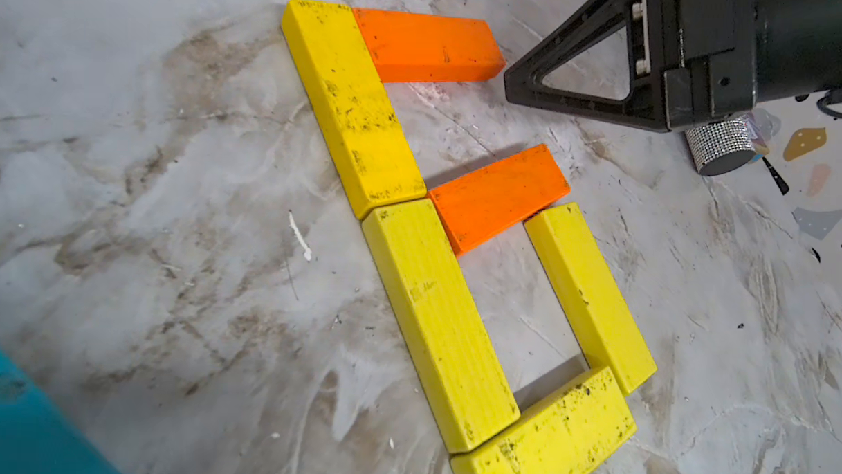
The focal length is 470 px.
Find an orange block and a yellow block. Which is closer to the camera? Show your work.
Orange block: pixel (495, 197), depth ~ 21.5 cm
Yellow block: pixel (343, 85), depth ~ 18.9 cm
Compare the depths: 18.9 < 21.5
Answer: yellow block
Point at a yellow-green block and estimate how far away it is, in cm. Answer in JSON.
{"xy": [578, 272], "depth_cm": 22.6}
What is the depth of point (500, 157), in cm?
25.0
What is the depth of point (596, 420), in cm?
19.8
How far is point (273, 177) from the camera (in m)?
0.17
